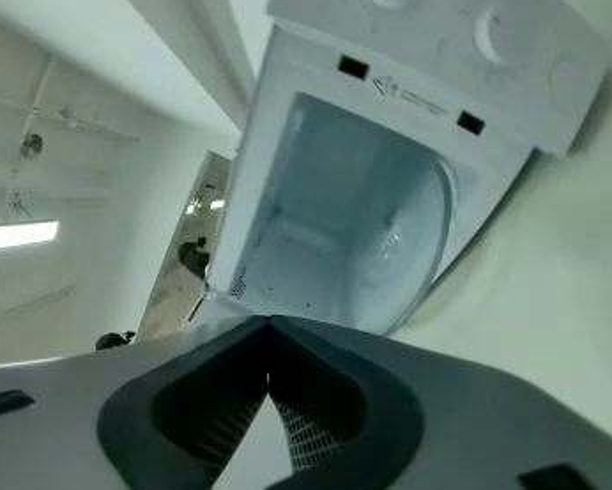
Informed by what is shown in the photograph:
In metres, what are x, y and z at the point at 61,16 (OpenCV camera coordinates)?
(-0.883, -0.783, 0.498)

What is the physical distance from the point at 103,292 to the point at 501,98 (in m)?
4.27

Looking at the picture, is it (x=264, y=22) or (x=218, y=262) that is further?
(x=264, y=22)

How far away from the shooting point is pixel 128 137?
2.70 meters

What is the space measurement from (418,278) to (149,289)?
12.030 ft

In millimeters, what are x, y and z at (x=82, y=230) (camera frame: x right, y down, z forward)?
(-2949, -60, 2871)

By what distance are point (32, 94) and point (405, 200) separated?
8.518 ft

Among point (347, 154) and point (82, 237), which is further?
point (82, 237)

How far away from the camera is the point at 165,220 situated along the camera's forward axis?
10.106 feet

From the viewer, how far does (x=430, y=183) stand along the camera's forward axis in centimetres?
31.9

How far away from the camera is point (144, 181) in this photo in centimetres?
296.7

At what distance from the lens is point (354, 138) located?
0.42 m

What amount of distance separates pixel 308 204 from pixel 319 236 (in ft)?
0.23

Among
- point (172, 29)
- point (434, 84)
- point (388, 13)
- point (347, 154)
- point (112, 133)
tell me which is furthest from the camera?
point (112, 133)

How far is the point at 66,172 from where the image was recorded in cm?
212.1

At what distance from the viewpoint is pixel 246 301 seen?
368mm

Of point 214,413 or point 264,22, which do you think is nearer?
point 214,413

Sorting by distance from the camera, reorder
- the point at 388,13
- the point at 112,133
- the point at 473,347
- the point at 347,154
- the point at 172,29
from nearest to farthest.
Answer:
1. the point at 388,13
2. the point at 473,347
3. the point at 347,154
4. the point at 172,29
5. the point at 112,133

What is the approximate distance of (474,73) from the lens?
136 millimetres

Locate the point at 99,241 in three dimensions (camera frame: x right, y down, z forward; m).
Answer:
(-2.751, 0.064, 3.026)

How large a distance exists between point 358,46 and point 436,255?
0.22m

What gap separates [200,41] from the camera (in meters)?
0.73

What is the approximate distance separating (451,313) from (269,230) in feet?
1.11
